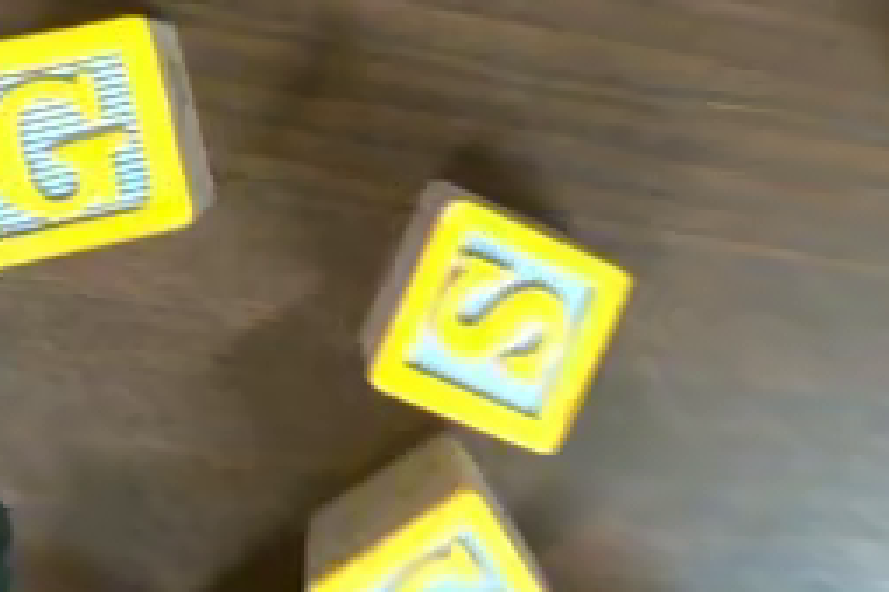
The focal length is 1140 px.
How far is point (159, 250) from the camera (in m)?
0.189
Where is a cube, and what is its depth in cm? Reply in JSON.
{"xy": [61, 103], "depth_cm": 15.6}
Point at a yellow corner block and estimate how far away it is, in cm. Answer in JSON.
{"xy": [505, 303], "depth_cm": 16.9}
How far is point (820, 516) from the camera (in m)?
0.216
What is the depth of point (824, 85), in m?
0.211
